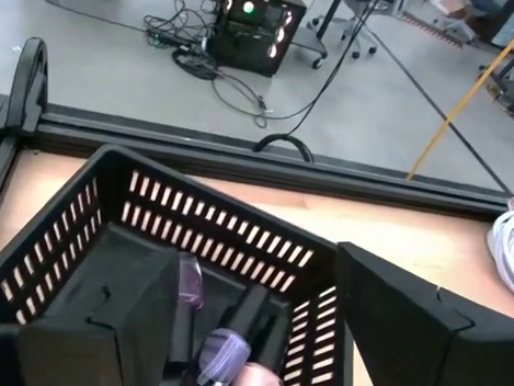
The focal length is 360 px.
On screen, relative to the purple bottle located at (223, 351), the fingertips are higher.
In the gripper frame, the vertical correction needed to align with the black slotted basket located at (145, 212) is 3.1 centimetres down.
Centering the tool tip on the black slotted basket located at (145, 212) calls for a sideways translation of 5.9 centimetres to the left.
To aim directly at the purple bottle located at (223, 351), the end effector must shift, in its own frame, down.
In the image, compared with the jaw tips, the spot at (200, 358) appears lower.
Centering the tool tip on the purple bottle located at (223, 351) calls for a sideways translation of 1.0 centimetres to the left.
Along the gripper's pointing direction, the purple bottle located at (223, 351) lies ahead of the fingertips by 4.1 centimetres.
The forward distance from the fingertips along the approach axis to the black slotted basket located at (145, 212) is 10.6 centimetres.
